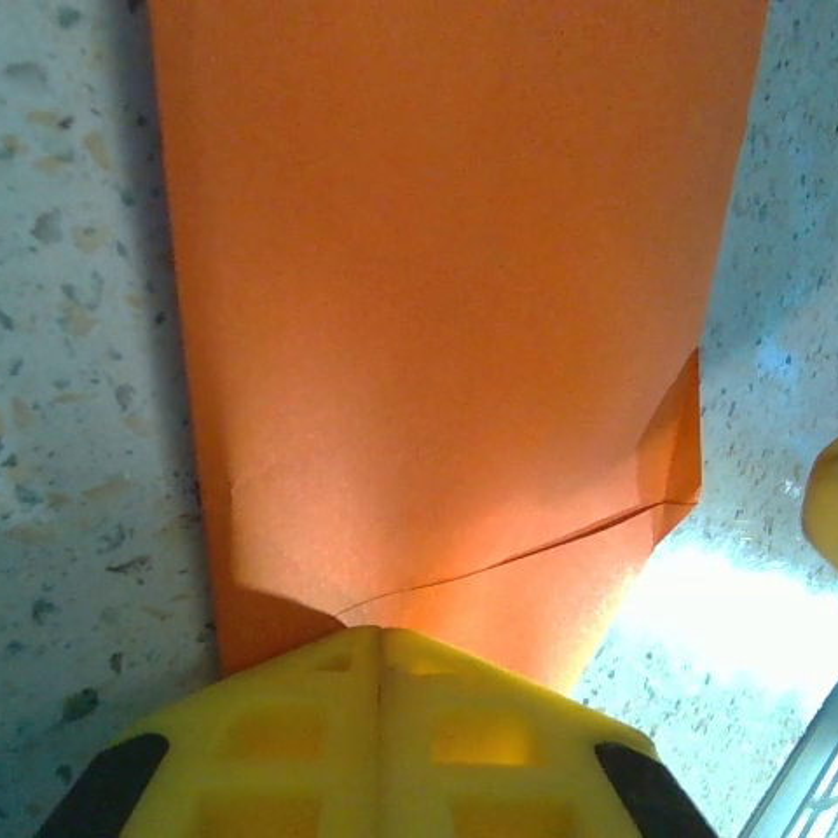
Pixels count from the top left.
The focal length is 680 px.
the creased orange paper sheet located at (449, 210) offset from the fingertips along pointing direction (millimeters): 21
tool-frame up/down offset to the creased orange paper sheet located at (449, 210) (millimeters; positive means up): 57
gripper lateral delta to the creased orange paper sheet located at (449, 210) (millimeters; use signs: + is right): 8
